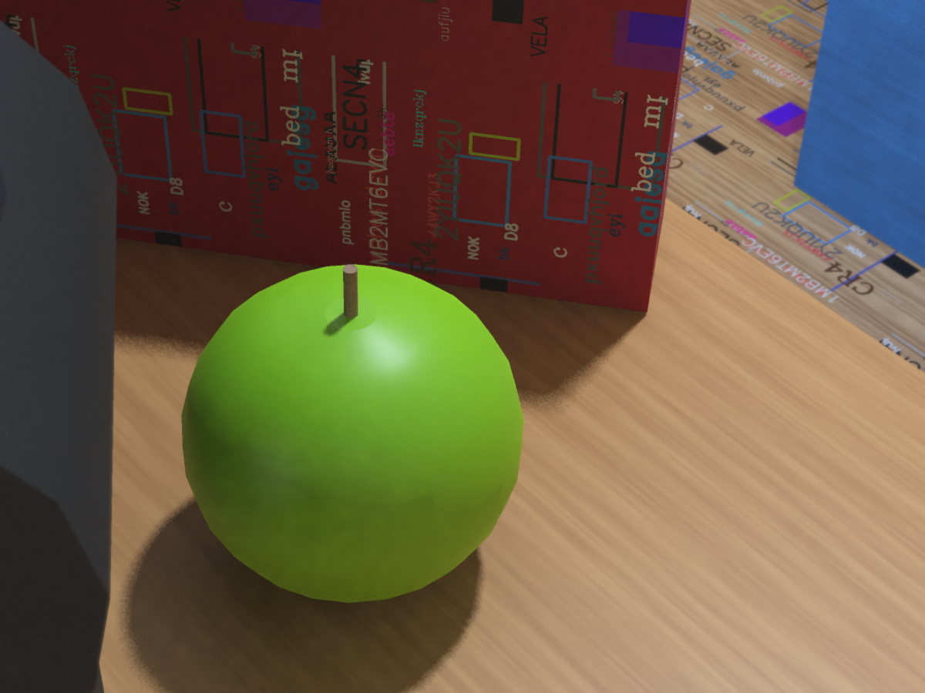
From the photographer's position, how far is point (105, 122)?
39.5 centimetres

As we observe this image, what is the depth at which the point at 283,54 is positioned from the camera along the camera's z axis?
1.228 ft

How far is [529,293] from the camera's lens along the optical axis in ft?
1.330

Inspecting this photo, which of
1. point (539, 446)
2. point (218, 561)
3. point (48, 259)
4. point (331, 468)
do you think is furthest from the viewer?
point (539, 446)

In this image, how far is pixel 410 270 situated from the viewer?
407mm

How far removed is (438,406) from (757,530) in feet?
0.278

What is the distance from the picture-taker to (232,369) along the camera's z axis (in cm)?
31.0

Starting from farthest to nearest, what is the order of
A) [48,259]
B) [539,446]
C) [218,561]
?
[539,446]
[218,561]
[48,259]

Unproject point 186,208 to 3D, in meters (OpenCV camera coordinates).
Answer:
(-0.064, -0.032, 0.407)

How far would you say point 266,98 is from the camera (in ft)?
1.256

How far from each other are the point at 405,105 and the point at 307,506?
0.361 feet

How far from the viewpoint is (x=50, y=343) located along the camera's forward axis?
0.508ft

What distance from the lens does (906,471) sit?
0.368 m

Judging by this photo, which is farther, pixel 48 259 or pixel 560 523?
pixel 560 523

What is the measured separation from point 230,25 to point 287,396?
10.5 centimetres

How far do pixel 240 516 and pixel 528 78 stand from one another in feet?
0.380

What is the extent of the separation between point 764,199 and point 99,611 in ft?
6.128

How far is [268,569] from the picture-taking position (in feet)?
1.035

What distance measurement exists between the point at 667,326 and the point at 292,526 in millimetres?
127

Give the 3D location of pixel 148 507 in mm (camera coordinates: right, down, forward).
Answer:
(-63, 32, 354)

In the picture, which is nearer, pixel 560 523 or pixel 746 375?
pixel 560 523

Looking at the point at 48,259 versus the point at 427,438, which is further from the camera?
the point at 427,438

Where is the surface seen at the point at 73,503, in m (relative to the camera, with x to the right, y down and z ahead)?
(-0.032, 0.013, 0.147)
